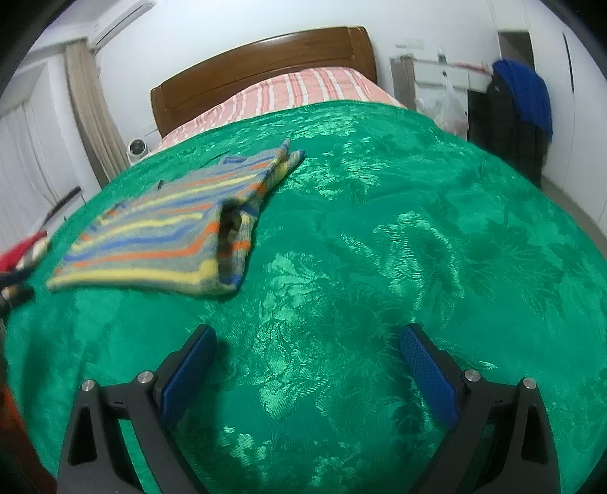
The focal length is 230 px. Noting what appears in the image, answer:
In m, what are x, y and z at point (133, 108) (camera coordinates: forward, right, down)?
(1.468, -1.700, -1.510)

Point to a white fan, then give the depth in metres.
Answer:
[137,148], 1.643 metres

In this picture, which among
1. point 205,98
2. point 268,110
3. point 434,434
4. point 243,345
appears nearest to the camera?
point 434,434

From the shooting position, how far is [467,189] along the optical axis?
16.7 centimetres

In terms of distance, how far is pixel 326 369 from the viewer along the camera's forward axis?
0.090 meters

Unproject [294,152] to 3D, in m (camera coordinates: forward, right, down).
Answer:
(0.287, -0.014, -0.144)

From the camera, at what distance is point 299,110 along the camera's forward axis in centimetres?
73.1

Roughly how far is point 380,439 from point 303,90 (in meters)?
1.489

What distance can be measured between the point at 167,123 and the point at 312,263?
86.50 inches

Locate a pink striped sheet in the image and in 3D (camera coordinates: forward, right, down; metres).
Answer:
(304, 91), at (1.103, -0.007, -0.979)

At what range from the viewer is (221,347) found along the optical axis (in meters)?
0.106

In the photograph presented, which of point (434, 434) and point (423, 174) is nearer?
point (434, 434)

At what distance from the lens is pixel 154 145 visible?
67.78 inches

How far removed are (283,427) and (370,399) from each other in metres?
0.035

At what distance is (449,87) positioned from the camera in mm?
964

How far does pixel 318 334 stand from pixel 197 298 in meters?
0.082

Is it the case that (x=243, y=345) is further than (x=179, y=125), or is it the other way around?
(x=179, y=125)

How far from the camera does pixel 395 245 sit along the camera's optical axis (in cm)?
13.5

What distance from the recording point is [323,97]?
1.069 metres
